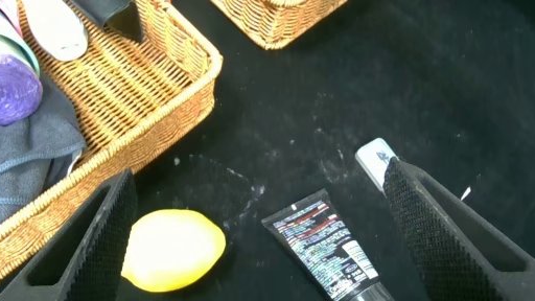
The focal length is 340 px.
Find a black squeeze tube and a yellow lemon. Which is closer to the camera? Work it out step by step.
Black squeeze tube: pixel (307, 226), depth ≈ 32.1 cm
Yellow lemon: pixel (178, 239), depth ≈ 26.2 cm
Compare the depths: 26.2 < 32.1
Closer to the camera: yellow lemon
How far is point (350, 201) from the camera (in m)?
0.353
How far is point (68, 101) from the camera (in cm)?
31.1
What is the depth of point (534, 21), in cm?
49.7
